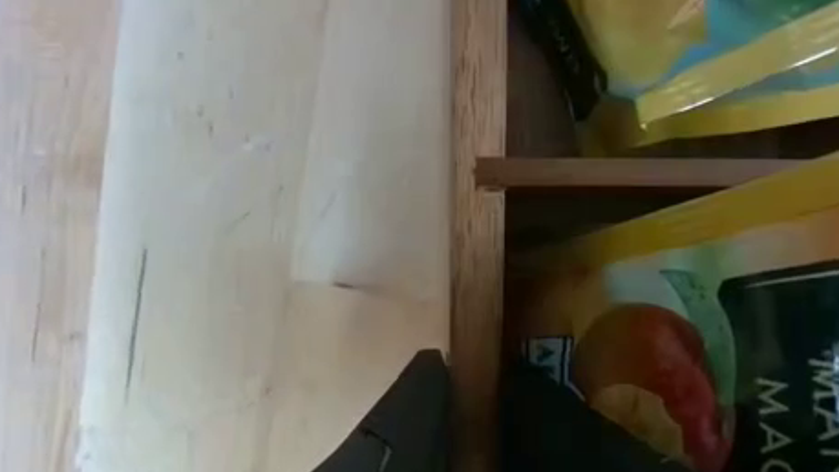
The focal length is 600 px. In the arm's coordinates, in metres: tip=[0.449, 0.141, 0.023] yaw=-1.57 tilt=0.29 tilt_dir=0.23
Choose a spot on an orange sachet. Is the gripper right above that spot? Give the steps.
Orange sachet: pixel (699, 339)
Going straight down, the gripper lands at: (475, 355)
Offset right in the image ≈ 0.025 m
Offset up in the image ≈ 0.015 m
Image right, in the arm's axes = (cos(yaw), sin(yaw)) = (cos(-1.57), sin(-1.57)) = (0.001, -1.000)
Image up, in the arm's axes = (-sin(yaw), cos(yaw)) = (1.000, 0.001)
Move = offset right × image right + offset up × image up = 0.025 × (0.001, -1.000) + 0.015 × (1.000, 0.001) = (0.015, -0.025) m
Goal = tip + move = (0.449, 0.141) + (0.015, -0.025) = (0.464, 0.116) m
Length of the move = √(0.015² + (-0.025)²) = 0.029 m
Lined up (within 0.02 m)? 0.029 ≥ 0.02, so no
